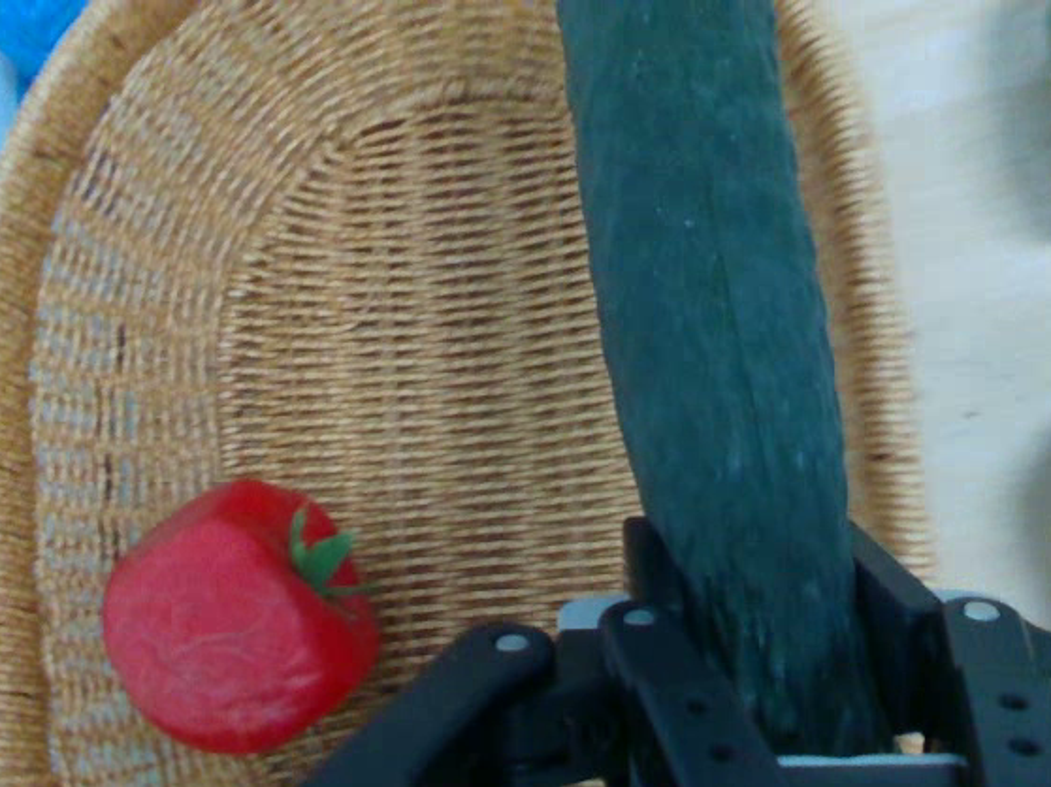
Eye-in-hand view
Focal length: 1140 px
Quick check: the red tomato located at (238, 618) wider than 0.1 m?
no
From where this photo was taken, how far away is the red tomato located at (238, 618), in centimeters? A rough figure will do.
The depth is 31 cm.
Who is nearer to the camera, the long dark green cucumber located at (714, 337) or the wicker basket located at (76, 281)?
The long dark green cucumber, it seems.
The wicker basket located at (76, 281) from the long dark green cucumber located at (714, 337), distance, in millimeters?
I'd say 277 mm.
